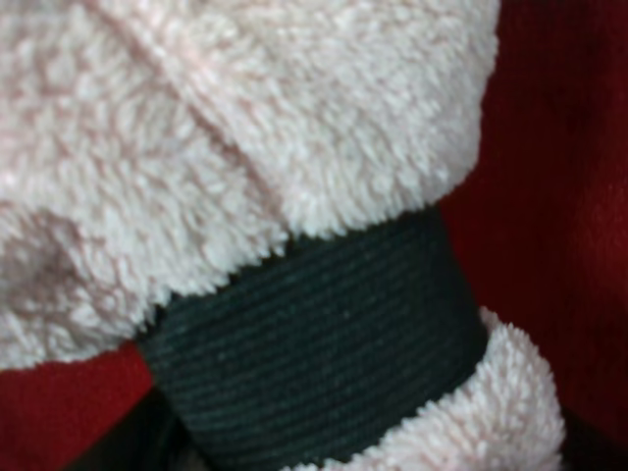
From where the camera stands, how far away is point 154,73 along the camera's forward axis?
71mm

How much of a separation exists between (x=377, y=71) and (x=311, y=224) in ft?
0.069

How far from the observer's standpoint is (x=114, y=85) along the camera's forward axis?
0.070 metres

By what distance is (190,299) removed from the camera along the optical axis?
75mm

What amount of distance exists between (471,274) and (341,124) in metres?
0.108

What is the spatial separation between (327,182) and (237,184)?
0.43 inches

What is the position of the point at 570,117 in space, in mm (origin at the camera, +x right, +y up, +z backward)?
(68, 32, -162)

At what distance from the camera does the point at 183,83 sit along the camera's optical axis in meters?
0.071

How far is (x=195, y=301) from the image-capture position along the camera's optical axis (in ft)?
0.246

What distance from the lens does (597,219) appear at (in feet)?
0.547

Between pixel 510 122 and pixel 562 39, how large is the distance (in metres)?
0.024

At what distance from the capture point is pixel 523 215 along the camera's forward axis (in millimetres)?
167

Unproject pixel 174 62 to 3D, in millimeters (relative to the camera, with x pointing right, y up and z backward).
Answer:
(-17, 21, -71)

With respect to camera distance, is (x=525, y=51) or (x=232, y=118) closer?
(x=232, y=118)

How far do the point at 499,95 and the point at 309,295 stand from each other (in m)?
0.110

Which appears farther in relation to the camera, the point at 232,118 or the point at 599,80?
the point at 599,80

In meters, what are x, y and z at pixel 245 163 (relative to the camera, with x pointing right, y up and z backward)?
(-0.009, 0.009, -0.074)

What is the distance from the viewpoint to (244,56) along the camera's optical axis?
2.83 inches

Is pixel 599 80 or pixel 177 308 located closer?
pixel 177 308

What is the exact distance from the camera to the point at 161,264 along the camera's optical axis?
72 millimetres
